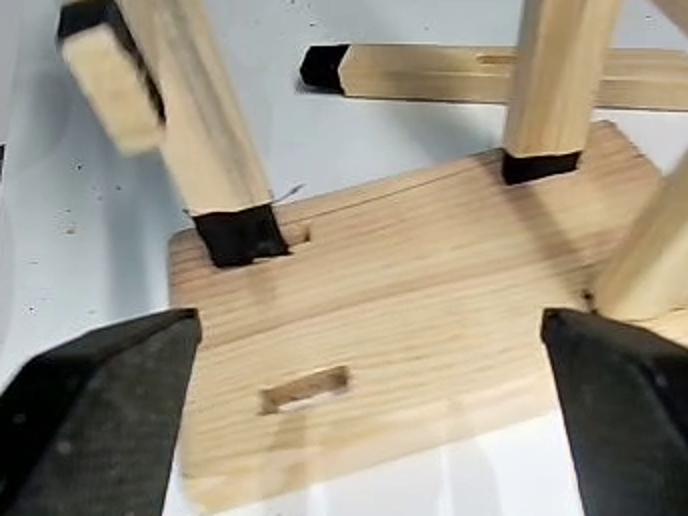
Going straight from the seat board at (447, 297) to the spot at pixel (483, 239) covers 3.5 cm.
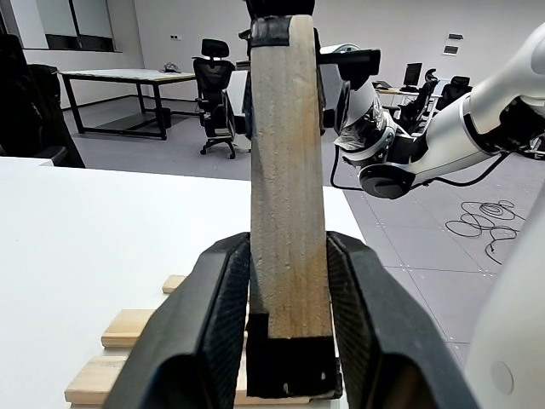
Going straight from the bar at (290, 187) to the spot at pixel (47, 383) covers 31.2 cm.
